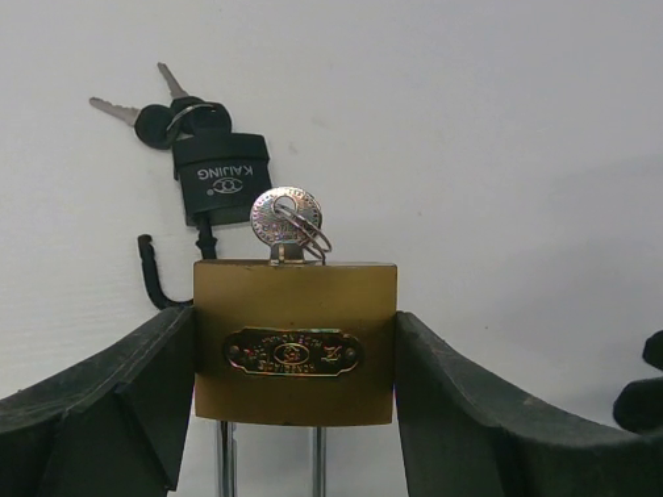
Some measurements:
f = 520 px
Input: Tell me how far into the scene point [124, 134] sits, measured from the camera. Measure in mm. Roughly is fine.
Output: It's about 320 millimetres away.
Input: For this image, determine the depth of point [92, 140]. Measure in mm. Roughly is fine.
Output: Point [92, 140] sits about 314 millimetres away.
Input: What's the camera-distance offset of point [71, 134] beyond point [296, 304], in mm? Roughly is fine.
Output: by 175 millimetres
Input: Range to point [370, 328], in mm? Roughly is fine.
Output: It's roughly 139 millimetres from the lens.
Input: How far is point [49, 120] from me, looking through this camera, in mm? Roughly is fine.
Output: Maybe 313 millimetres.
